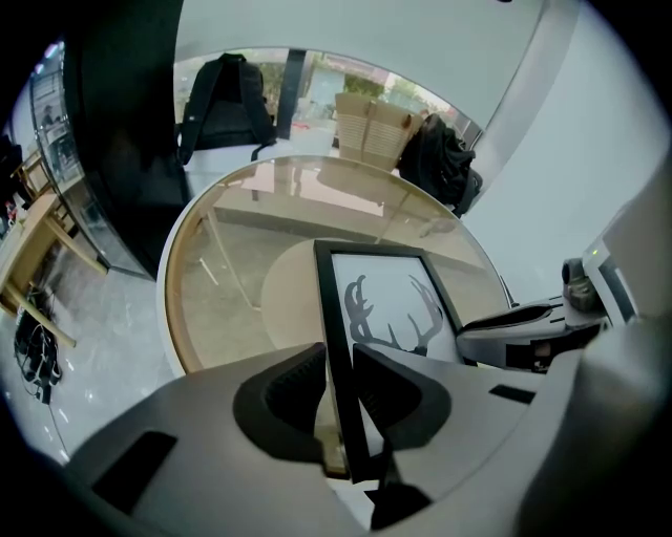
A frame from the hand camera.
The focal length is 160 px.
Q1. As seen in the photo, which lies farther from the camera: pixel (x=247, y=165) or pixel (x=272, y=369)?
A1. Pixel (x=247, y=165)

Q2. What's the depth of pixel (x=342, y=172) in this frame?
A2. 40.9 cm

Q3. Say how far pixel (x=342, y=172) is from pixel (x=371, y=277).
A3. 38.8 cm

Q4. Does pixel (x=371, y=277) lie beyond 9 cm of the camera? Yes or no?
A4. Yes

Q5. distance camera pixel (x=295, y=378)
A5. 6.7 cm

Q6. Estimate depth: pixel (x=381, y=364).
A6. 7.1 cm

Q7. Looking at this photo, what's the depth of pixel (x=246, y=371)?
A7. 6.1 cm

